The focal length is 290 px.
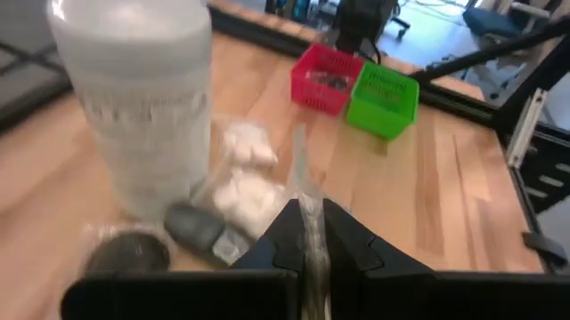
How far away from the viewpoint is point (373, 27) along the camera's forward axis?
0.553 m

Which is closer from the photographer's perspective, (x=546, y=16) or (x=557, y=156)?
(x=557, y=156)

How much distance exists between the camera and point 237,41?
65.1 centimetres

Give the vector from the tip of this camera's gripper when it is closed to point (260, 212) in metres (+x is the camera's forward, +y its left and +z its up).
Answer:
(0.215, 0.040, -0.036)

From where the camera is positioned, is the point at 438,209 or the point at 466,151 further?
the point at 466,151

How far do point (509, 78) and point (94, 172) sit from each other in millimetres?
3330

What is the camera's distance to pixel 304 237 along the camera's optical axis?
75mm

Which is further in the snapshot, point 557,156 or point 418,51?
point 418,51

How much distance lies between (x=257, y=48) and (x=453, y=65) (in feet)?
1.330

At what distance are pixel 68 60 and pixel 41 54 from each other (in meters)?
2.407

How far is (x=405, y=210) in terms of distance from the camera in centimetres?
41.2

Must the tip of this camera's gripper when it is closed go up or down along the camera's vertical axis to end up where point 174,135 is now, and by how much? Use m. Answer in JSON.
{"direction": "up", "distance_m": 0.042}

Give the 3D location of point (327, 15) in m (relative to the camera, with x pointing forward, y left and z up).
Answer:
(2.807, -0.396, 1.443)

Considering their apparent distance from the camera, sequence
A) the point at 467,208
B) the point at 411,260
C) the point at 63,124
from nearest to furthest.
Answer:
the point at 411,260
the point at 63,124
the point at 467,208

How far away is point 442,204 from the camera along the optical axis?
43.3 cm

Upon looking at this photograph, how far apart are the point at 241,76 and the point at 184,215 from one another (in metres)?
0.346

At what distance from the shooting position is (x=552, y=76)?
515 millimetres

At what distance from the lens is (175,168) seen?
26.6 cm

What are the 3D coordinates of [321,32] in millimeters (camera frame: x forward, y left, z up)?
(767, -94, 349)

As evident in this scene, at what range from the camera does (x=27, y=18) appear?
2120 millimetres

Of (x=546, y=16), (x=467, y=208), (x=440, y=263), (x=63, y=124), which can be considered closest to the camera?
(x=440, y=263)

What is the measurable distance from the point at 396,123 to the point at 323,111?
5.06 inches

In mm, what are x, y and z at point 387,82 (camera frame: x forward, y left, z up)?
(582, -204, 163)

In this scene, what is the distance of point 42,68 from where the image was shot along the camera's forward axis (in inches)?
73.01

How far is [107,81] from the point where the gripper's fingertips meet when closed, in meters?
0.168

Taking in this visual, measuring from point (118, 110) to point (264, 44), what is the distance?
503 mm

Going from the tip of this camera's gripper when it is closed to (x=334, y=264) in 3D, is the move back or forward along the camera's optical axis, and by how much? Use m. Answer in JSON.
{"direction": "back", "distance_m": 0.034}
